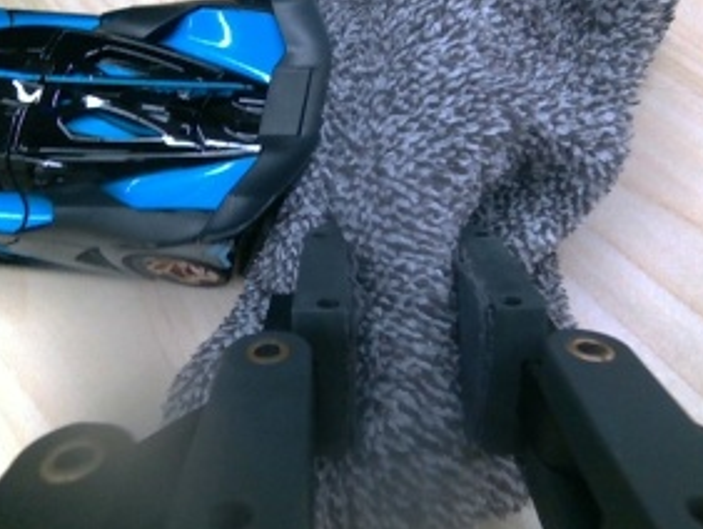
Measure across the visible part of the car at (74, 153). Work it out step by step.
Real span ≈ 6.0 cm
Opposite edges: (74, 16), (74, 268)
Span in pixels = 268 - 16 = 252 px
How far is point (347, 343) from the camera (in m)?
0.074
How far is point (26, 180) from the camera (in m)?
0.113
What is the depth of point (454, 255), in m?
0.090
